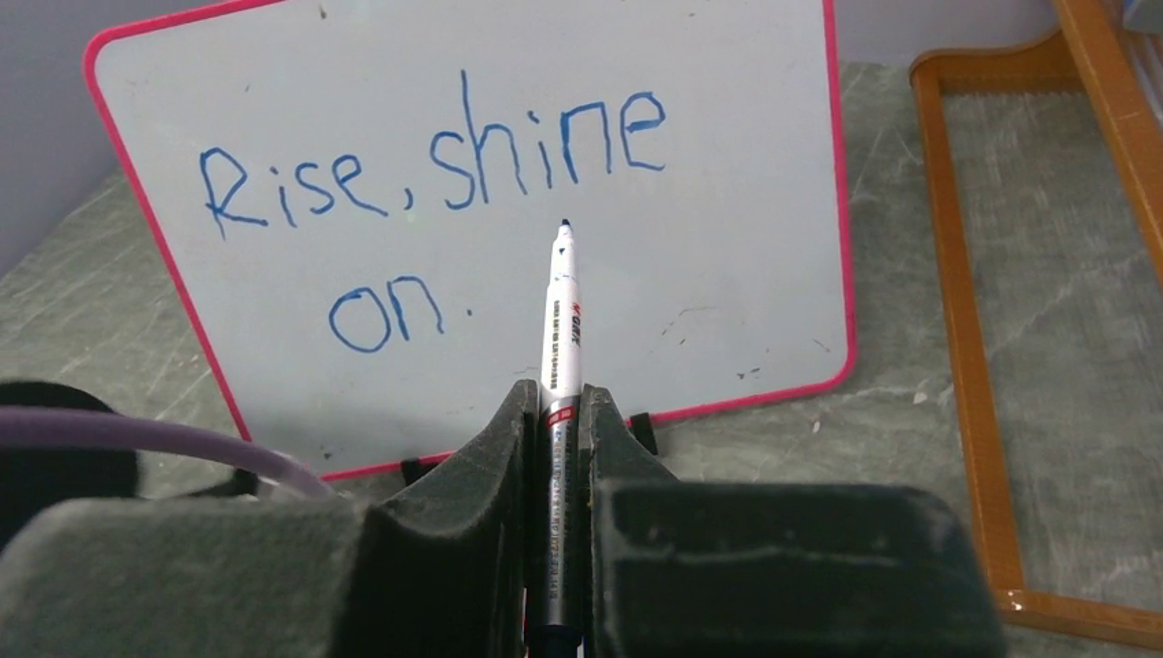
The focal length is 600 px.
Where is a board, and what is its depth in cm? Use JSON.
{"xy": [365, 143], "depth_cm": 34.5}
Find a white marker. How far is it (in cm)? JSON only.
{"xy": [554, 596], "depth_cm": 9.9}
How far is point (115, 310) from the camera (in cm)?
58.6
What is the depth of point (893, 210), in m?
0.504
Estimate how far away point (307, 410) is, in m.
0.399
